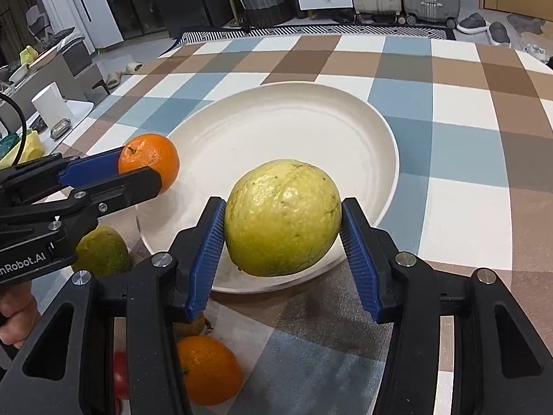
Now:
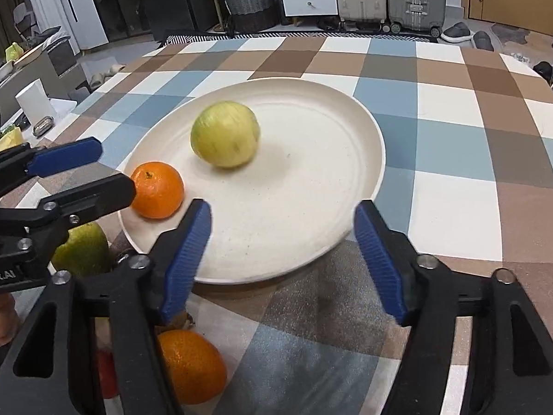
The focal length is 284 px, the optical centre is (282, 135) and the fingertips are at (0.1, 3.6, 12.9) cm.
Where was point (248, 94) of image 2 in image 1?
[263, 99]
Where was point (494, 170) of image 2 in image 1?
[508, 176]
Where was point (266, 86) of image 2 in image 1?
[281, 90]
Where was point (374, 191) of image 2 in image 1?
[388, 199]
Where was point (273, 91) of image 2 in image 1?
[288, 95]
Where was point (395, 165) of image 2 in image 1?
[409, 172]
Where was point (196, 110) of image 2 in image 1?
[213, 115]
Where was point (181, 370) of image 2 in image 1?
[198, 374]
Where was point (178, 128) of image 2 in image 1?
[195, 134]
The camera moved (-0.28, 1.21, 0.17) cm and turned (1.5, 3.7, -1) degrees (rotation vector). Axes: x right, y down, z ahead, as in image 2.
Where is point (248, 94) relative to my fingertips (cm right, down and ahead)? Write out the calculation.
Same point in image 1: (263, 99)
Lens distortion: small
With the camera's turn undone = (263, 99) rotated by (-1.5, -3.7, 1) degrees = (245, 106)
Shift in y = 106 − 94 = 12 px
Pixels from centre = 106 − 135 = -29 px
Depth = (focal length × move down − pixels from centre × move ahead) / shift = (284 × 1.21 − (-29) × 0.17) / 12 = (343.64 − (-4.93)) / 12 = 348.57 / 12 = 29.0 cm
Right of the camera = (x − centre x) × depth / focal length = (248 − 282) × 29.0 / 284 = -3.5 cm
Down from the camera = (y − centre y) × depth / focal length = (94 − 135) × 29.0 / 284 = -4.2 cm
Offset = (right, down, depth) − fingertips = (-3.5, -4.2, 29.0) − (0.1, 3.6, 12.9) = (-3.6, -7.8, 16.1) cm
Would closing now pinch that exact spot? no
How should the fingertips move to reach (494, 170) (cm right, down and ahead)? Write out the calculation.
Same point in image 1: (508, 176)
Lens distortion: too large to triangulate
Estimated depth ≈ 18.3 cm
Right of the camera ≈ 17.3 cm
Down from the camera ≈ 2.8 cm
Offset = (right, down, depth) − fingertips = (17.3, 2.8, 18.3) − (0.1, 3.6, 12.9) = (17.2, -0.8, 5.4) cm
Would closing now pinch that exact spot? no
